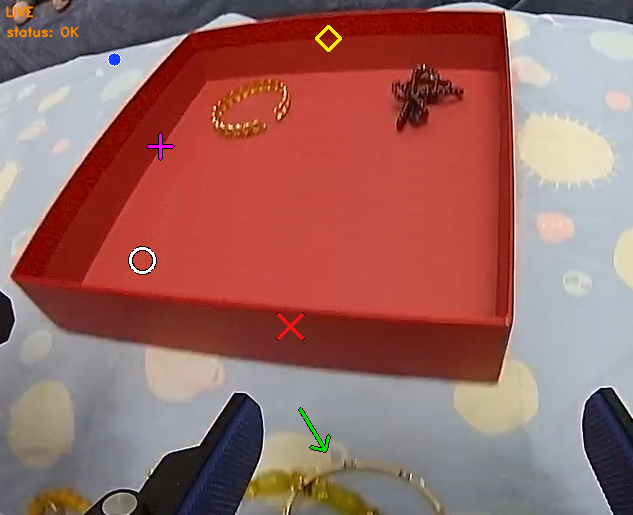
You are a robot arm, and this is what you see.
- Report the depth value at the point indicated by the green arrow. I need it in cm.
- 19.4 cm
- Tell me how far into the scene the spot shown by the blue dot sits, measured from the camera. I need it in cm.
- 49.9 cm
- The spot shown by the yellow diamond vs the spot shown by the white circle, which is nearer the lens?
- the spot shown by the white circle
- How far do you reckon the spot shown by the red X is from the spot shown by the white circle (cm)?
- 13.5 cm
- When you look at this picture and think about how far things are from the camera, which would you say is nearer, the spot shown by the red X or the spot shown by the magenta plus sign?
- the spot shown by the red X
